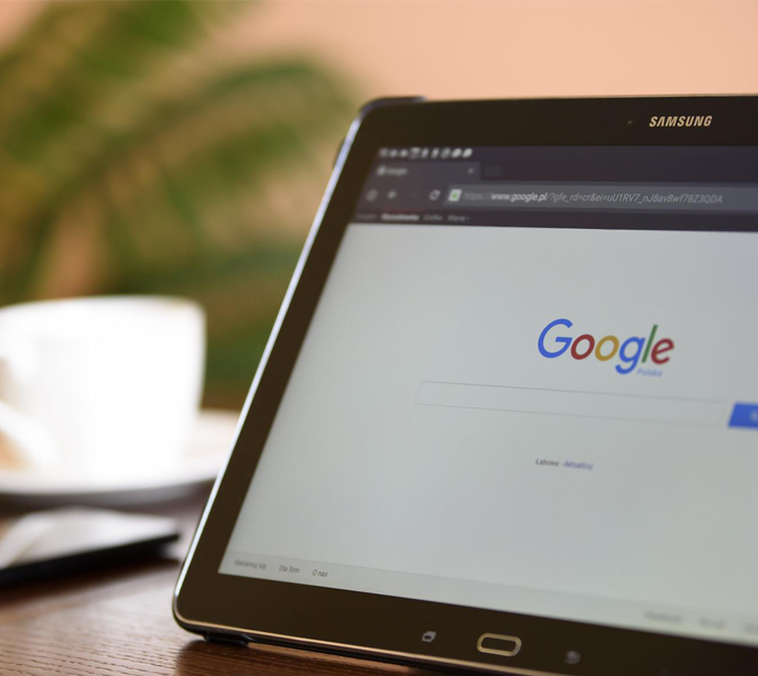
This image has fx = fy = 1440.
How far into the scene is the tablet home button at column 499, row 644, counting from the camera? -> ~43.8 centimetres
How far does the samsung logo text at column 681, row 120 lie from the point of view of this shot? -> ~49.2 centimetres
